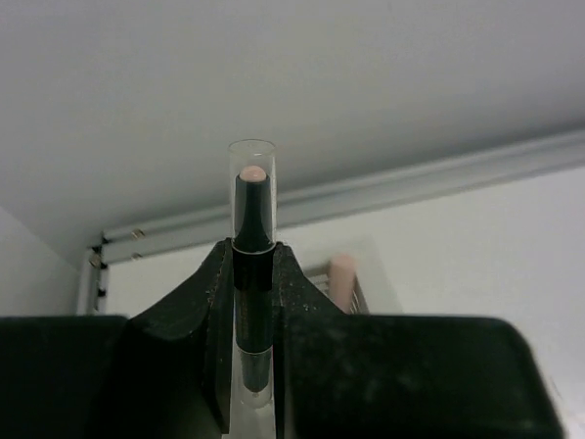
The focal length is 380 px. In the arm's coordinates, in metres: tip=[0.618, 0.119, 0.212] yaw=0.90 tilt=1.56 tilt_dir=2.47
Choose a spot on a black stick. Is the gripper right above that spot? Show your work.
Black stick: at (252, 194)
Spot straight below the gripper: (258, 252)
Error right in the picture ≈ 0.005 m
Error up in the picture ≈ 0.002 m
Picture right, in the arm's axes = (cos(yaw), sin(yaw)) = (cos(0.90), sin(0.90)) = (0.622, 0.783)
Picture up, in the arm's axes = (-sin(yaw), cos(yaw)) = (-0.783, 0.622)
Move = error right × picture right + error up × picture up = 0.005 × (0.622, 0.783) + 0.002 × (-0.783, 0.622) = (0.002, 0.005) m
New position = tip + move = (0.618, 0.119) + (0.002, 0.005) = (0.620, 0.124) m
Distance to move = √(0.002² + 0.005²) = 0.005 m
Lined up (within 0.02 m)? 0.005 < 0.02, so yes
